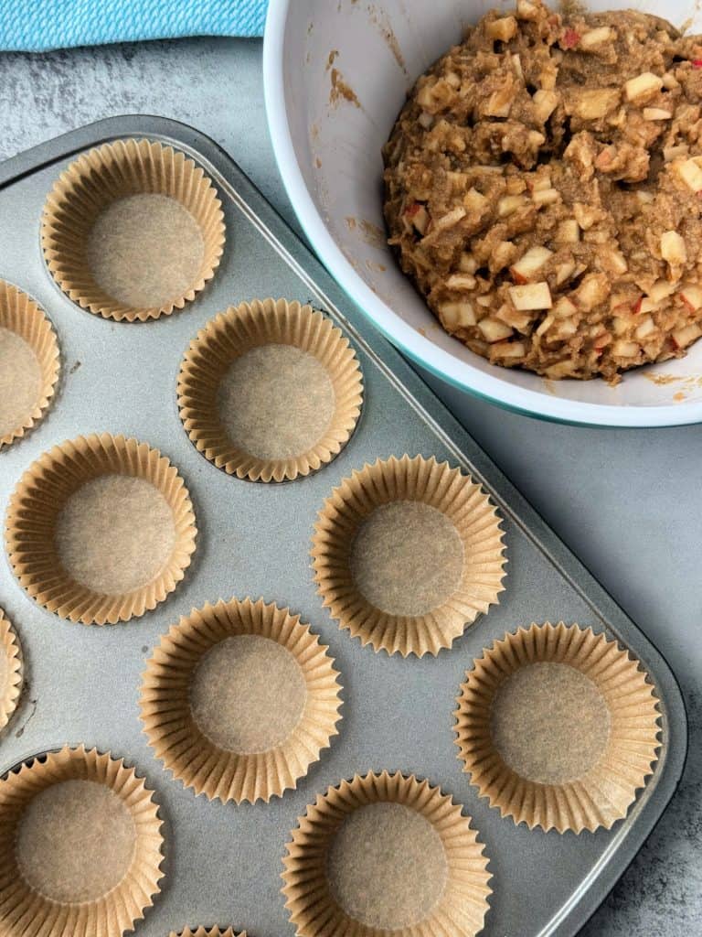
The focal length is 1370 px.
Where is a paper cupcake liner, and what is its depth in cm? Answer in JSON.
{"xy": [617, 749], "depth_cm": 44.5}
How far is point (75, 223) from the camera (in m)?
0.463
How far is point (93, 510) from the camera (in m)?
0.463
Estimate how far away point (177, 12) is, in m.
0.479
